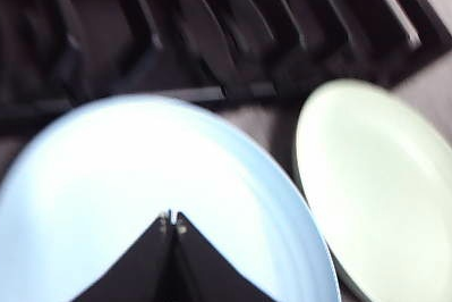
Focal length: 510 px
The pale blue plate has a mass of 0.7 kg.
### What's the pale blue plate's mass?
0.7 kg

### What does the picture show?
A blurry close-up of a pale blue plate and a pale green one beside a black slotted rack, with dark gripper fingers at the bottom edge.

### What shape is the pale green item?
Round, like a disc

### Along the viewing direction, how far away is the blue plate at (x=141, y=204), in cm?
30.7

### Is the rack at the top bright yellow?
No, the rack at the top is black.

